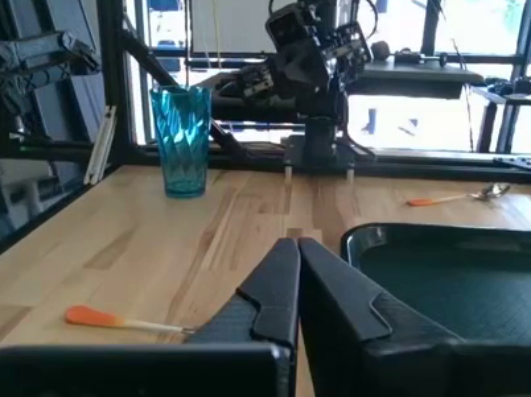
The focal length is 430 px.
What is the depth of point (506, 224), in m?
0.577
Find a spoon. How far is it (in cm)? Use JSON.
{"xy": [497, 189], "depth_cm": 69.7}
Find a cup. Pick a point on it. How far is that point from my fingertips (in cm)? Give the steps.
Where the fingertips would meet: at (301, 255), depth ≈ 10.9 cm
Cup: at (180, 103), depth ≈ 59.7 cm
Forward = object depth - fingertip depth = 59.7 - 10.9 = 48.8 cm
Right of the fingertips ≈ -12.1 cm
Down from the fingertips ≈ -12.8 cm
Distance = sqrt(forward^2 + right^2 + down^2) = sqrt(48.8^2 + (-12.1)^2 + (-12.8)^2) = 51.9 cm
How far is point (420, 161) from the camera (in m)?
0.791
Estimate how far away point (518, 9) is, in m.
3.315
